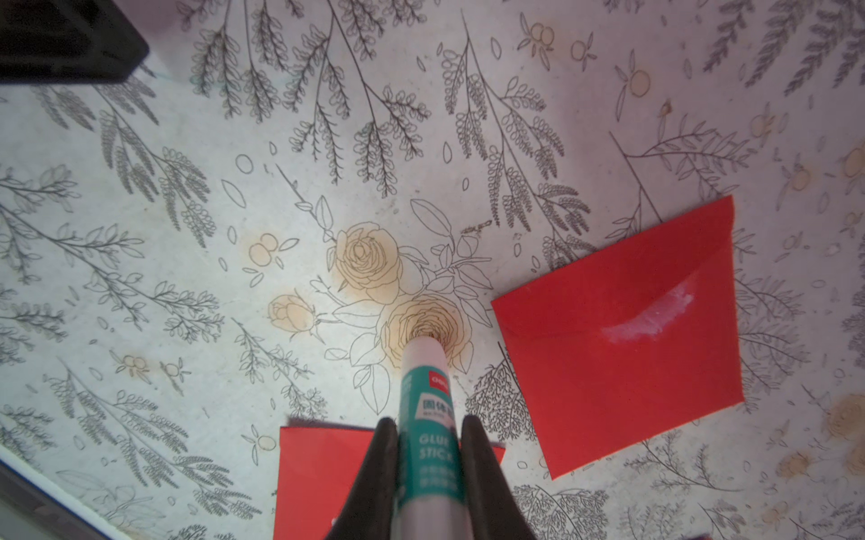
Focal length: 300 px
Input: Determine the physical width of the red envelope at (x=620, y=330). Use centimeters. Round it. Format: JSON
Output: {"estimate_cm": 10}
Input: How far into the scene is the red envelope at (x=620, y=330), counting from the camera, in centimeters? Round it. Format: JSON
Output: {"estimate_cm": 13}
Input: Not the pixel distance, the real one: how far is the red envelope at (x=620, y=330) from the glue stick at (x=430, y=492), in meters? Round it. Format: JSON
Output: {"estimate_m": 0.11}
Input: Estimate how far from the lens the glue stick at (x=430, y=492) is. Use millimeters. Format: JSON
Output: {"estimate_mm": 67}
